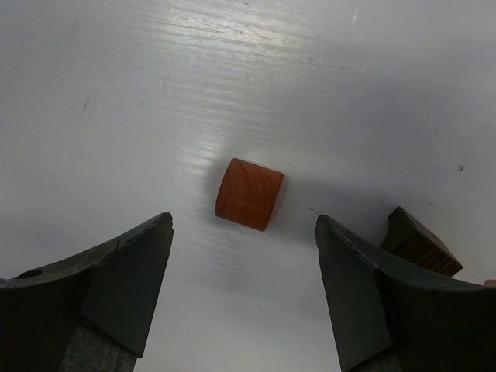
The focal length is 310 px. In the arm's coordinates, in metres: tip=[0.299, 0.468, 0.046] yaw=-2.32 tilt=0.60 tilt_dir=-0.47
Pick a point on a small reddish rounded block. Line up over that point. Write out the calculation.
Small reddish rounded block: at (250, 186)
Where the gripper would land: (249, 211)
Gap right in the image ≈ 0.000 m
Gap up in the image ≈ 0.013 m
Image right, in the arm's axes = (cos(yaw), sin(yaw)) = (cos(-2.32), sin(-2.32)) = (-0.681, -0.732)
Image up, in the arm's axes = (-sin(yaw), cos(yaw)) = (0.732, -0.681)
Move = gap right * image right + gap up * image up = 0.000 * (-0.681, -0.732) + 0.013 * (0.732, -0.681) = (0.010, -0.009) m
Goal = tip + move = (0.299, 0.468) + (0.010, -0.009) = (0.309, 0.459) m
Distance to move = sqrt(0.010^2 + (-0.009)^2) = 0.013 m
Lined up already (within 0.02 m)? 0.013 < 0.02, so yes
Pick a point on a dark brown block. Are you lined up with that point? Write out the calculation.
Dark brown block: at (408, 240)
Where the gripper would land: (249, 211)
Gap right in the image ≈ 0.078 m
Gap up in the image ≈ -0.005 m
Image right, in the arm's axes = (cos(yaw), sin(yaw)) = (cos(-2.32), sin(-2.32)) = (-0.681, -0.732)
Image up, in the arm's axes = (-sin(yaw), cos(yaw)) = (0.732, -0.681)
Move = gap right * image right + gap up * image up = 0.078 * (-0.681, -0.732) + (-0.005) * (0.732, -0.681) = (-0.057, -0.054) m
Goal = tip + move = (0.299, 0.468) + (-0.057, -0.054) = (0.242, 0.414) m
Distance to move = sqrt((-0.057)^2 + (-0.054)^2) = 0.079 m
Lined up (within 0.02 m)? 0.079 >= 0.02, so no
